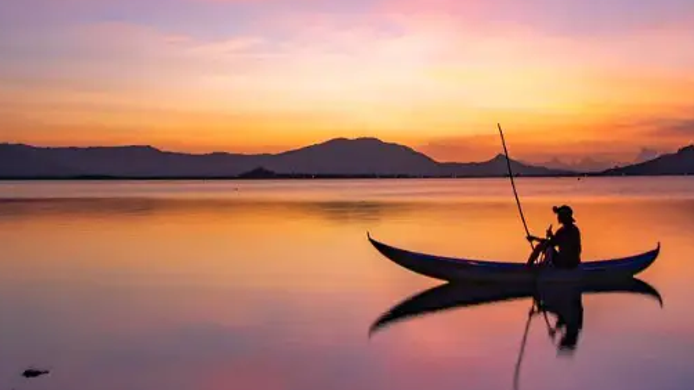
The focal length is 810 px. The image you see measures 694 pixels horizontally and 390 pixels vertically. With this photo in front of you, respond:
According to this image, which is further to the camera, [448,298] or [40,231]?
[40,231]

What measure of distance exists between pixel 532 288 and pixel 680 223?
127 feet

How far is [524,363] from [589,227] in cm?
4541

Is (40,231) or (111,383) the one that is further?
(40,231)

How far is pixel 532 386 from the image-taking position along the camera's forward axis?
15.3 meters

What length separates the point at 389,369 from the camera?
1665 cm

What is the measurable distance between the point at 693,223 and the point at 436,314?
139ft

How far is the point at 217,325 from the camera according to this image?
21342mm

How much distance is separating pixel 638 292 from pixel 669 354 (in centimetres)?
937

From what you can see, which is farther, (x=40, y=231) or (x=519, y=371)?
(x=40, y=231)

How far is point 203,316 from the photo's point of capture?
22.8 metres

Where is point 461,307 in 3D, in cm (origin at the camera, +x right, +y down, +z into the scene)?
(341, 337, 2415)

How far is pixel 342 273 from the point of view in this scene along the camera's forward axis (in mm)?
32581

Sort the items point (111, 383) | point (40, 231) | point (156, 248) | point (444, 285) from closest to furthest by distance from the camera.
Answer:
point (111, 383)
point (444, 285)
point (156, 248)
point (40, 231)

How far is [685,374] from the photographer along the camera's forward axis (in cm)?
1605

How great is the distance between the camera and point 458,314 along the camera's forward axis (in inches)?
908

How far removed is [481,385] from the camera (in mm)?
15262

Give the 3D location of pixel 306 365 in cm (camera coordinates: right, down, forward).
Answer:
(-85, 357, 1694)

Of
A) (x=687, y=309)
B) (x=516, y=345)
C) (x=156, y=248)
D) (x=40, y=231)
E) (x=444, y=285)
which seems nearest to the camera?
(x=516, y=345)

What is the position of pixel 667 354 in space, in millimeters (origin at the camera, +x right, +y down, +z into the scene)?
(7094, 3540, 17870)

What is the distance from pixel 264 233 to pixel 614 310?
3147cm

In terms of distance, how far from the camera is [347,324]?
21769 millimetres

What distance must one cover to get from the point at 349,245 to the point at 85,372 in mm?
28389
